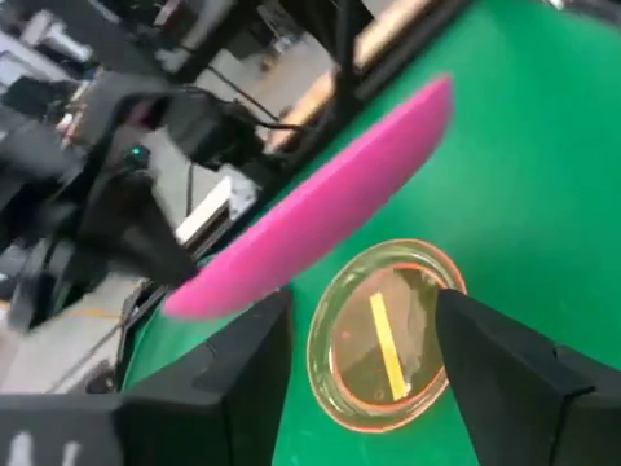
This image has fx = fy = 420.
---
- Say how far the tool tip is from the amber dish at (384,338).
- approximately 23 cm
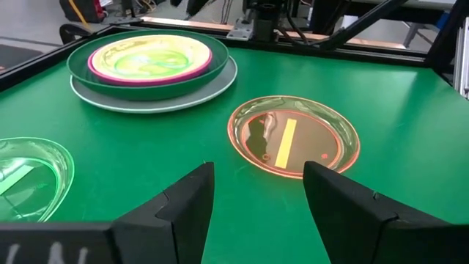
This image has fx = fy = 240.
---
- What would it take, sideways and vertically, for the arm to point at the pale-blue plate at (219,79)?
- 4 cm left and 1 cm up
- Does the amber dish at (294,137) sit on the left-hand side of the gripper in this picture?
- no
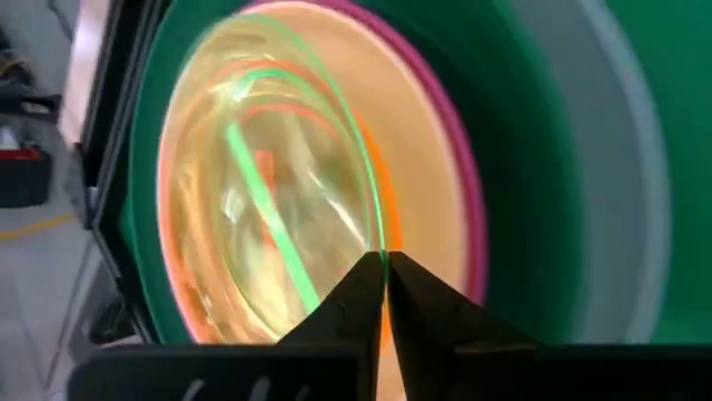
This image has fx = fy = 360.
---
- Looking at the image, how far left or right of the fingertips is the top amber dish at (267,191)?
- 5 cm left
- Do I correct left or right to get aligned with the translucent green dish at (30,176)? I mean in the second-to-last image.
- left
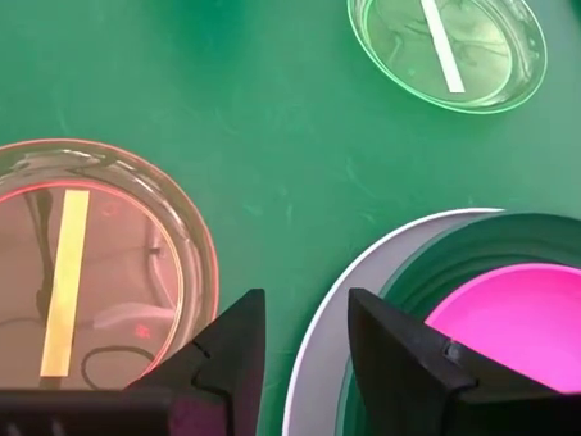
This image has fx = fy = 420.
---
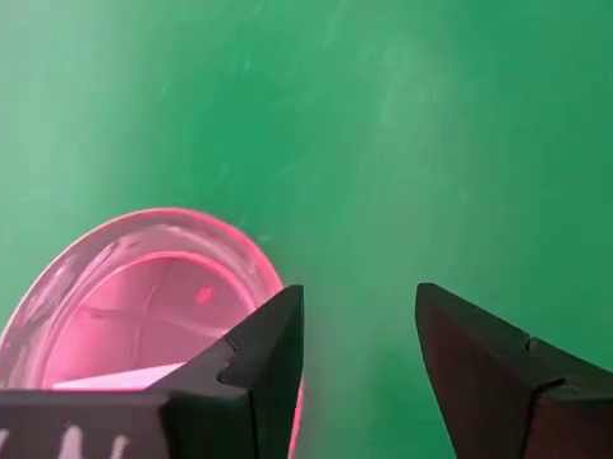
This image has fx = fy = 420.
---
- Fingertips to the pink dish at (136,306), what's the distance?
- approximately 12 cm
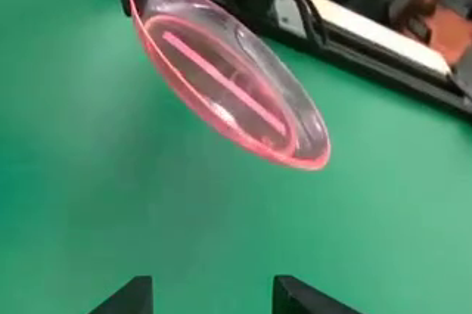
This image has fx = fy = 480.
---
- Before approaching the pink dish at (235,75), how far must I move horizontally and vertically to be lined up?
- 3 cm right and 3 cm up
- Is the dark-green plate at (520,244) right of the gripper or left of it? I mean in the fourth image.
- right
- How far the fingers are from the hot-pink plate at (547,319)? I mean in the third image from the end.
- approximately 18 cm
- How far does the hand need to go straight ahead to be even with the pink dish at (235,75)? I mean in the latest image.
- approximately 21 cm
